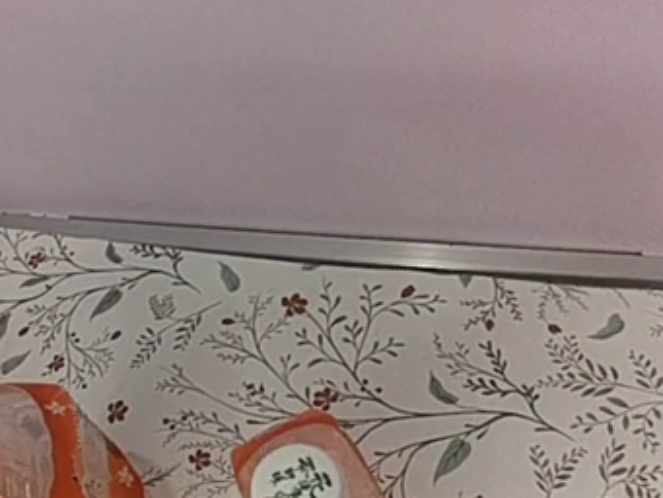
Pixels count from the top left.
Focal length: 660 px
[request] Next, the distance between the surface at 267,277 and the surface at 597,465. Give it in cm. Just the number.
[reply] 26.3
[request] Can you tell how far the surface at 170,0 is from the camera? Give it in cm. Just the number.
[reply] 34.5
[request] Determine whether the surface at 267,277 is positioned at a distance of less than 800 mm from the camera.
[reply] Yep.
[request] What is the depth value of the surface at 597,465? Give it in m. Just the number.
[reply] 0.363
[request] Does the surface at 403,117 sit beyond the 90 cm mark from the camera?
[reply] Nope.
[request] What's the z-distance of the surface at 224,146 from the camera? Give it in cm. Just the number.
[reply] 44.3
